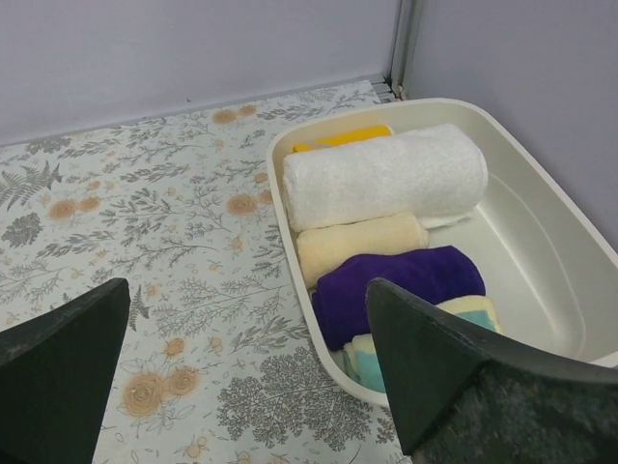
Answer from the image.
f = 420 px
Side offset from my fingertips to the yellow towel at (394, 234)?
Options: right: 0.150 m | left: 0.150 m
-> right: 0.150 m
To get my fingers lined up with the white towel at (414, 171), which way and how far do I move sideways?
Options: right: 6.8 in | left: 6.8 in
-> right: 6.8 in
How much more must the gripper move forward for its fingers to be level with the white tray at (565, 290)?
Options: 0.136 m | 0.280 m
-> 0.136 m
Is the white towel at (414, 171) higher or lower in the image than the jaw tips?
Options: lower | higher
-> higher
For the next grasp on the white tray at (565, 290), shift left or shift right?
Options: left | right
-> right
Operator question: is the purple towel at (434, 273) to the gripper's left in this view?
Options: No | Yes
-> No
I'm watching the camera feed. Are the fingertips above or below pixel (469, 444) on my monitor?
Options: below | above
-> above
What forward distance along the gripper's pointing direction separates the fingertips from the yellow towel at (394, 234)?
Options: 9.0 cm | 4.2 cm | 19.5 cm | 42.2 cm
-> 19.5 cm
